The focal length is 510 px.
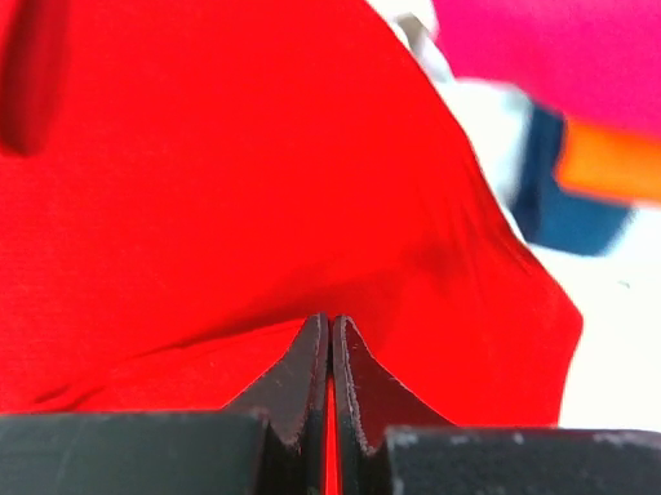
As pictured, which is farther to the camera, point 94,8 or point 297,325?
point 297,325

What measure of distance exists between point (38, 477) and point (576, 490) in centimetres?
3.3

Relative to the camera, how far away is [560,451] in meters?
0.03

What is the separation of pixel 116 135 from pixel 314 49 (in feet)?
0.24

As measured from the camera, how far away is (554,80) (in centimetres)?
13.4

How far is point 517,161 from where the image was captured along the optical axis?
178mm

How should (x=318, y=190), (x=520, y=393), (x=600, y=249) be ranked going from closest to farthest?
(x=600, y=249) → (x=318, y=190) → (x=520, y=393)

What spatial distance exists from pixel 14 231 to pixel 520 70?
0.601 feet

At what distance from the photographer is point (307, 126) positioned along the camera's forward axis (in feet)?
0.58

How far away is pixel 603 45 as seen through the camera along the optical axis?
0.397 feet

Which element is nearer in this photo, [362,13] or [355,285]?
[362,13]

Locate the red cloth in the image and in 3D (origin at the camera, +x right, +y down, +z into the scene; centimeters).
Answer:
(236, 143), at (-3.3, -3.6, 17.8)

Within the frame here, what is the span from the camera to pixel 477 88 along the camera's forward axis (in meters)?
0.17

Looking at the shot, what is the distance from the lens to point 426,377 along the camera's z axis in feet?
0.68

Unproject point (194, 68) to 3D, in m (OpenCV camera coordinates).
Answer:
(-0.045, -0.059, 0.170)

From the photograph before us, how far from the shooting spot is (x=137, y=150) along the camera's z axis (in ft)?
0.58

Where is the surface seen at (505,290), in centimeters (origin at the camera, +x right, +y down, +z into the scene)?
(6.6, 1.6, 19.1)

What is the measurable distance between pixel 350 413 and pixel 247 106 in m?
0.13
